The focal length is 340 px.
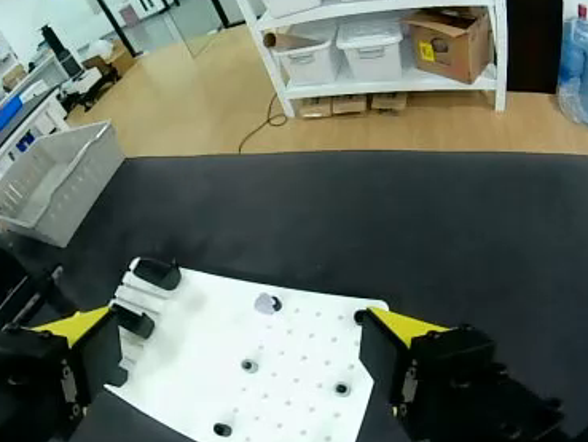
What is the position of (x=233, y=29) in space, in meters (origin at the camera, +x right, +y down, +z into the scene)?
(-0.602, -2.038, 3.144)

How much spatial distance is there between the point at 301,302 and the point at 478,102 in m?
1.622

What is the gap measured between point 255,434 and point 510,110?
172.0 centimetres

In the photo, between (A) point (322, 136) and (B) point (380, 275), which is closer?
(B) point (380, 275)

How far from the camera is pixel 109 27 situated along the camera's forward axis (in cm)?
341.4

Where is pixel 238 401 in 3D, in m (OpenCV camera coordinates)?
(-0.042, 0.150, 0.249)

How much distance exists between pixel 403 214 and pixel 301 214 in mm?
108

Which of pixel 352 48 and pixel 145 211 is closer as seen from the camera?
pixel 145 211

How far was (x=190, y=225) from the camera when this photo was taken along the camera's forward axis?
0.403m

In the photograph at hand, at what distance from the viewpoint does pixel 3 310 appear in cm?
24.8

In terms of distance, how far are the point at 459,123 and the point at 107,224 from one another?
59.16 inches

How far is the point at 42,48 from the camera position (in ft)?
10.081

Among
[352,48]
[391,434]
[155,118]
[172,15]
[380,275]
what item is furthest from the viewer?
[172,15]

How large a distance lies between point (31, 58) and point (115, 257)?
15.628ft

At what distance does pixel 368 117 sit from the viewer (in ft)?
5.333

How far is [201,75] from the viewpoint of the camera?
8.505 feet

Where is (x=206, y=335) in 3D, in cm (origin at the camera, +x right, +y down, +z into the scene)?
(-7.9, 10.9, 29.5)

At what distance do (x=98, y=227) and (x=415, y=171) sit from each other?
0.454m

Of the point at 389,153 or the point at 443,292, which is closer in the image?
the point at 443,292

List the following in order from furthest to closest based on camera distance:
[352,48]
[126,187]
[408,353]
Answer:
[352,48] > [126,187] > [408,353]

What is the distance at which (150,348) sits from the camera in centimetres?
29.9

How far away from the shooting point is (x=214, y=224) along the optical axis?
392 millimetres

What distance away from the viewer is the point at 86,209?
1.620 ft
